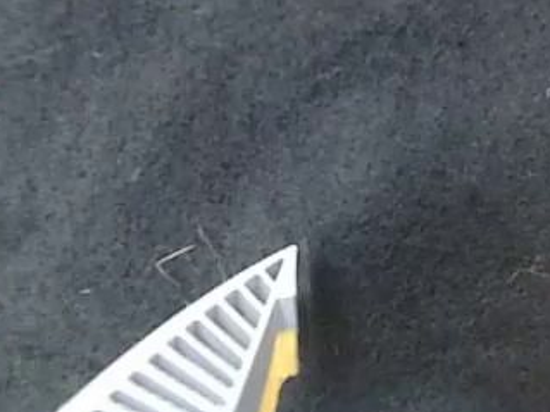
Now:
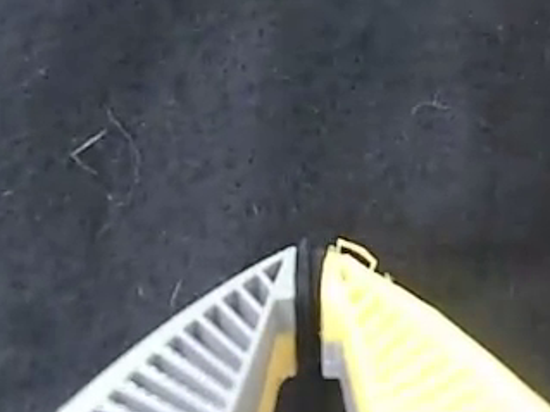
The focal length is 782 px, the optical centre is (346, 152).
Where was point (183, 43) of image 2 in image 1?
[287, 160]
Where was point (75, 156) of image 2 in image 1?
[162, 259]
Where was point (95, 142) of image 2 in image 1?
[185, 248]
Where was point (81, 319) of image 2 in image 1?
out of view
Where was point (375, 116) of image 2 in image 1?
[472, 264]
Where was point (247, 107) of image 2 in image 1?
[344, 235]
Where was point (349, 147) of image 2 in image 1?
[441, 290]
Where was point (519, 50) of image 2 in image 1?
out of view
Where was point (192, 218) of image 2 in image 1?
hidden
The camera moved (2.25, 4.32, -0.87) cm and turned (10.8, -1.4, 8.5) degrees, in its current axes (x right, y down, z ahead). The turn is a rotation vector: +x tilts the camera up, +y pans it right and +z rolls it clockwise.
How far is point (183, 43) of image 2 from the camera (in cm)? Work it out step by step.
Match in image 1: (287, 160)
Lens distortion: small
Without the rotation = (287, 160) rotated by (-10.8, 1.4, -8.5) degrees = (318, 316)
Disparity in y = 316 - 43 = 273 px
Pixels from centre = 316 - 152 = 164 px
Depth = (focal length × move down - pixels from centre × move ahead) / disparity = (782 × 4.32 - 164 × (-0.87)) / 273 = (3378.24 - (-142.68)) / 273 = 3520.92 / 273 = 12.9 cm
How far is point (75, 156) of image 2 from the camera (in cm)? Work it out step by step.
Match in image 1: (162, 259)
Lens distortion: small
Without the rotation = (162, 259) rotated by (-10.8, 1.4, -8.5) degrees = (203, 440)
Disparity in y = 440 - 156 = 284 px
Pixels from centre = 440 - 152 = 288 px
Depth = (focal length × move down - pixels from centre × move ahead) / disparity = (782 × 4.32 - 288 × (-0.87)) / 284 = (3378.24 - (-250.56)) / 284 = 3628.8 / 284 = 12.8 cm
